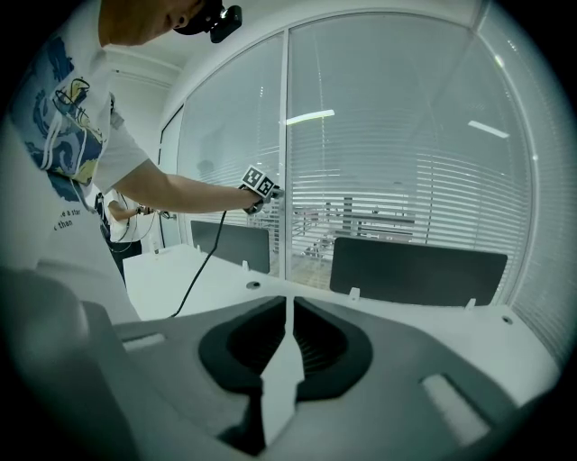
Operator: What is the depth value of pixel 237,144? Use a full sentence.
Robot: Looking through the camera, pixel 237,144 is about 70.6 cm away.
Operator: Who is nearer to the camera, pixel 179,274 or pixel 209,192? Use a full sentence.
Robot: From the camera's viewpoint, the closer of pixel 179,274 and pixel 209,192 is pixel 209,192.
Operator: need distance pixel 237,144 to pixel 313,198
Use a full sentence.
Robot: Pixel 313,198 lies at a distance from pixel 237,144 of about 56.9 cm.
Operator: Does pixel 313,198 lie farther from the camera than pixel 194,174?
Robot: no
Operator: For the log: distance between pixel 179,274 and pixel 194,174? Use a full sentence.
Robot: The distance of pixel 179,274 from pixel 194,174 is about 80.3 cm.
